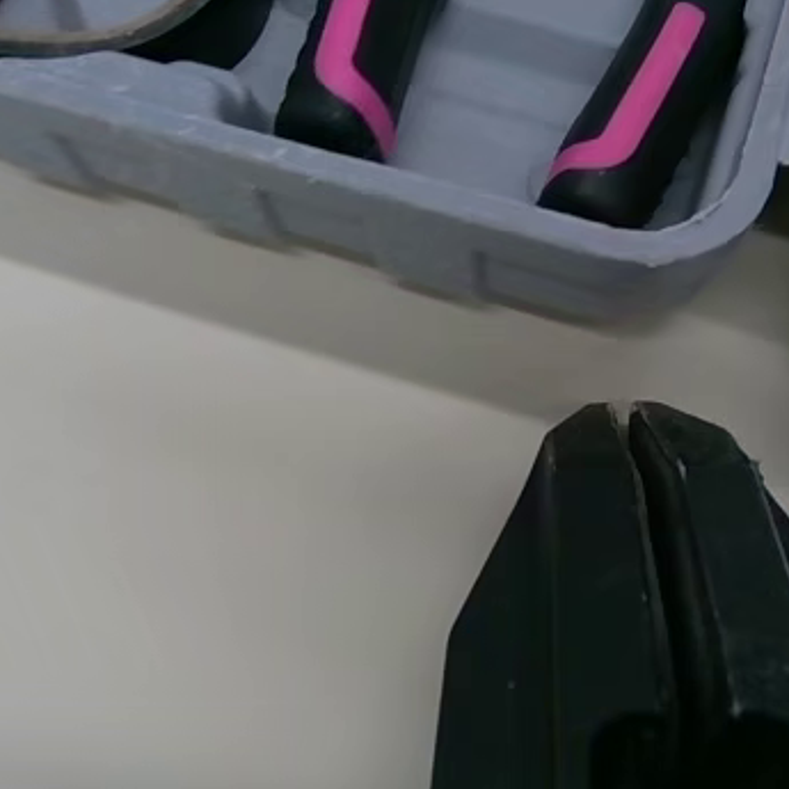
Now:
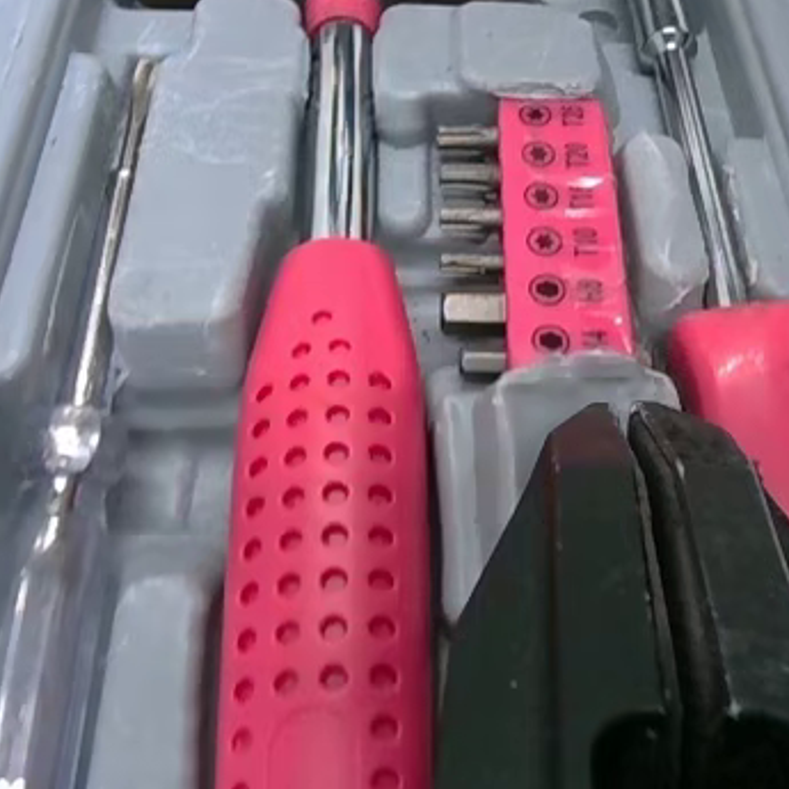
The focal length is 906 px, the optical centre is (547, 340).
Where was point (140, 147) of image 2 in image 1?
out of view
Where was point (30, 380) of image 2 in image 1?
out of view
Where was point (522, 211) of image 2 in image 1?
out of view
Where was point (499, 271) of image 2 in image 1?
out of view
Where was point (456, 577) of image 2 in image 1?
out of view
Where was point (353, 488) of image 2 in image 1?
out of view
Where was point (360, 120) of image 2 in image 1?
out of view
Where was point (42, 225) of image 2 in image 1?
out of view
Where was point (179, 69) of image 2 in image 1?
out of view
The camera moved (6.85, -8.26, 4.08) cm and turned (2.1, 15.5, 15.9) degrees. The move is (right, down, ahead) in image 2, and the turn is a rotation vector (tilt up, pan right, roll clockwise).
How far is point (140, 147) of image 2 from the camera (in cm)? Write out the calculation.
Match in image 1: out of view, so can't triangulate
Depth ≈ 12.3 cm
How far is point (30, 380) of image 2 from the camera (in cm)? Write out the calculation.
Match in image 1: out of view, so can't triangulate
Depth ≈ 10.4 cm
